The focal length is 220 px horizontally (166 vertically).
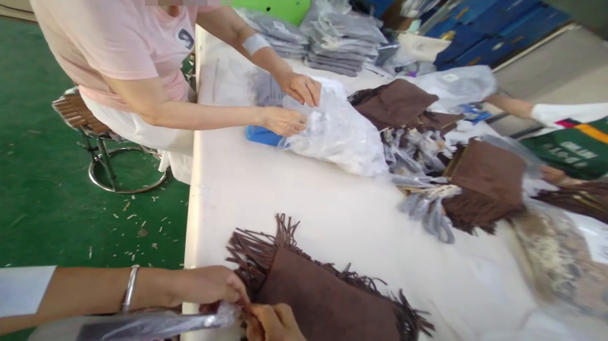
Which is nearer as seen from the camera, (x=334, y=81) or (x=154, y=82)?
(x=154, y=82)

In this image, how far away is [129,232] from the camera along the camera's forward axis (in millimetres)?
891

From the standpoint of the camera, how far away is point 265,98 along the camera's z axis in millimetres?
706

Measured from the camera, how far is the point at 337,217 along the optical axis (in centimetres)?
57.3

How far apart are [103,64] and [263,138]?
1.281 ft

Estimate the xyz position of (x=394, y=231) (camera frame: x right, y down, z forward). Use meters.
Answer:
(0.215, 0.203, 0.647)

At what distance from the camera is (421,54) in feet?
4.916

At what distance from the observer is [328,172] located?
0.670 m

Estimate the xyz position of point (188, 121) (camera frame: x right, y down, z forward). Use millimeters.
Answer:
(-221, -127, 393)

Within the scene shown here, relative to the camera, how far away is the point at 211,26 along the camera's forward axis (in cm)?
51.1

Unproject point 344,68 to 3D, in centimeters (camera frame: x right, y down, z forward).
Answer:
(19.1, -67.2, 118.3)

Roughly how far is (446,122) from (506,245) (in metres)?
0.550

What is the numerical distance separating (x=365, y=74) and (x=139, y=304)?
153.8 cm

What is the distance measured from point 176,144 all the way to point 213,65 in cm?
39.1

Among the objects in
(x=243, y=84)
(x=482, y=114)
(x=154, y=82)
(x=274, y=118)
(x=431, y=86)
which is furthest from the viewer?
(x=482, y=114)

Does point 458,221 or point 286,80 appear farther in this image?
point 458,221

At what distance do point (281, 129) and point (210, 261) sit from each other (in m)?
0.363

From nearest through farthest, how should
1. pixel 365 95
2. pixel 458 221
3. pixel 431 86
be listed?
1. pixel 458 221
2. pixel 365 95
3. pixel 431 86

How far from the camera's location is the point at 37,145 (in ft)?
2.824

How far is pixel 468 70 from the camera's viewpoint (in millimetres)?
1308

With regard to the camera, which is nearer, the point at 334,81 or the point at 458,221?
the point at 458,221

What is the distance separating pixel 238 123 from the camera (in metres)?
0.439

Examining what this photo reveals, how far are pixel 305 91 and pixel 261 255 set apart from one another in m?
0.468
